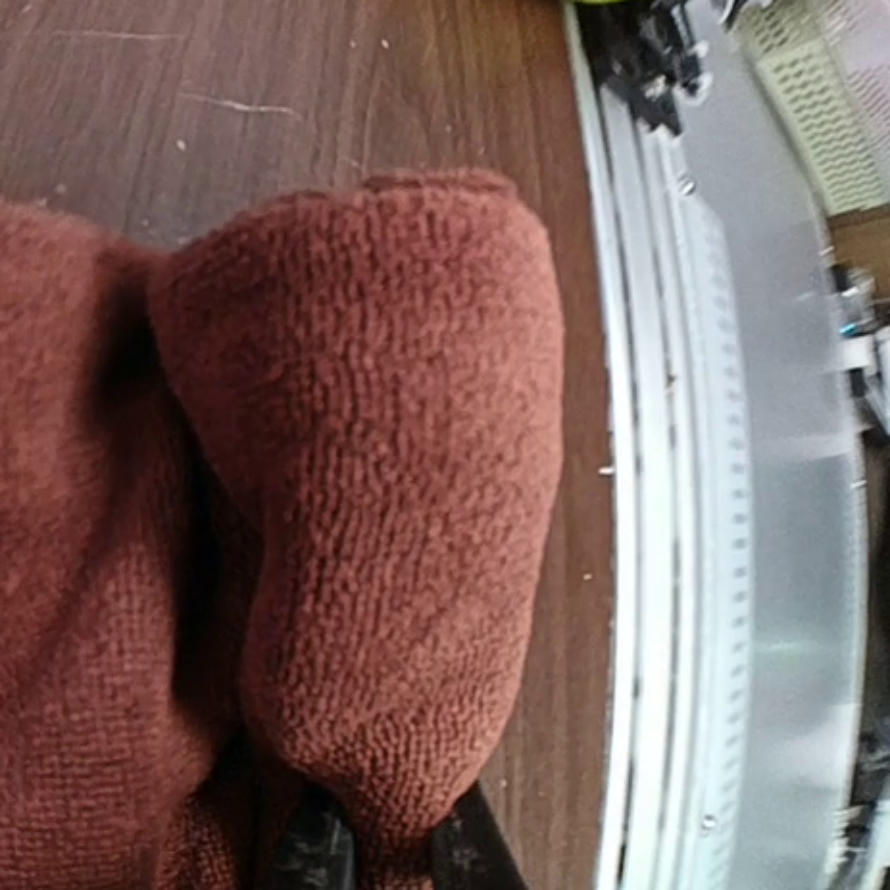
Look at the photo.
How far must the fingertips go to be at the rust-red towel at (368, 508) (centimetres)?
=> 5.3
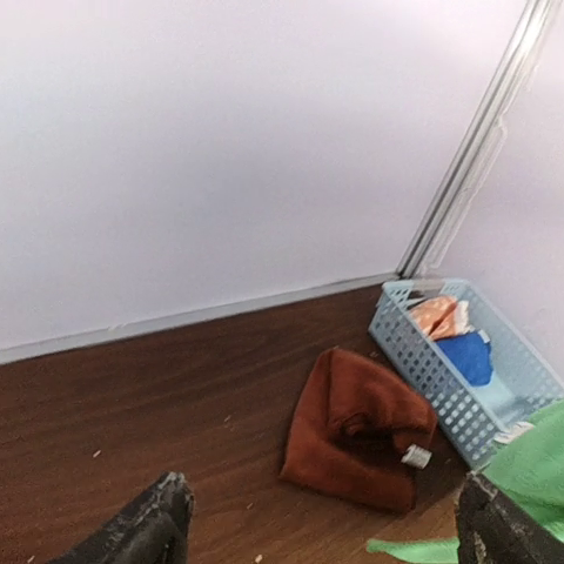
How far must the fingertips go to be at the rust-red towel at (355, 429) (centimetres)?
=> 32.8
